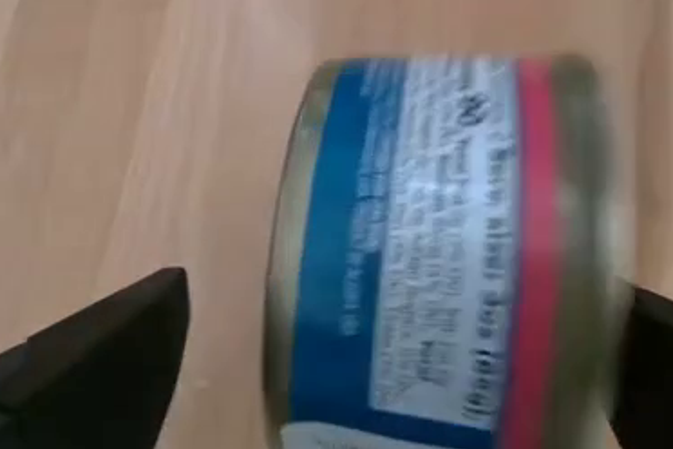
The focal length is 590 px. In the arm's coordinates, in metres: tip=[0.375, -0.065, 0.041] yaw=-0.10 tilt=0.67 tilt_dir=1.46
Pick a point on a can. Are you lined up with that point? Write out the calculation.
Can: pixel (444, 257)
Spot straight below the gripper: (375, 302)
Offset right in the image ≈ 0.006 m
Offset up in the image ≈ 0.001 m
Image right, in the arm's axes = (cos(yaw), sin(yaw)) = (cos(-0.10), sin(-0.10)) = (0.995, -0.100)
Image up, in the arm's axes = (-sin(yaw), cos(yaw)) = (0.100, 0.995)
Move = offset right × image right + offset up × image up = 0.006 × (0.995, -0.100) + 0.001 × (0.100, 0.995) = (0.006, 0.000) m
New position = tip + move = (0.375, -0.065) + (0.006, 0.000) = (0.381, -0.065) m
Distance to move = √(0.006² + 0.000²) = 0.006 m
Lined up (within 0.02 m)? 0.006 < 0.02, so yes
